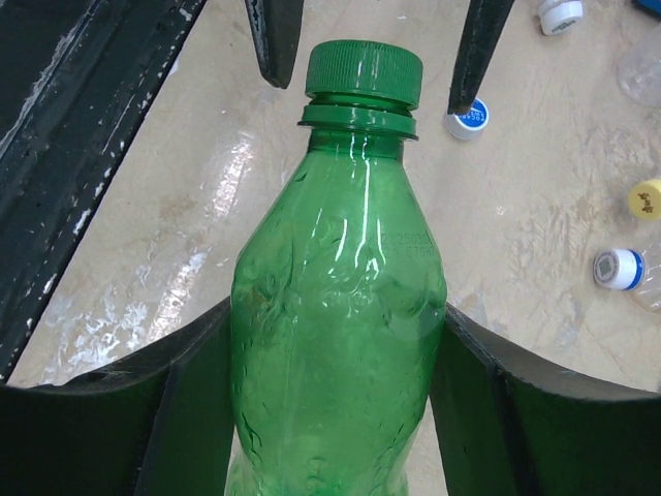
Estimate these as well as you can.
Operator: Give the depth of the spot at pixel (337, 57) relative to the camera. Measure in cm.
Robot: Looks like 9.3 cm.
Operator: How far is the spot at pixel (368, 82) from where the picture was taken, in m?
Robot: 0.092 m from the camera.
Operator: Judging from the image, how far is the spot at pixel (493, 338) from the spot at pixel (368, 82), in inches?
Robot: Somewhere around 2.7 in.
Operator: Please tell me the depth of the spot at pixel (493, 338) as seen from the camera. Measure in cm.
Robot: Maybe 9.9 cm.
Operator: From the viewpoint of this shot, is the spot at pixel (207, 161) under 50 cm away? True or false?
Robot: True.
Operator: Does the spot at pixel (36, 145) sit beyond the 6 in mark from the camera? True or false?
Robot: True.
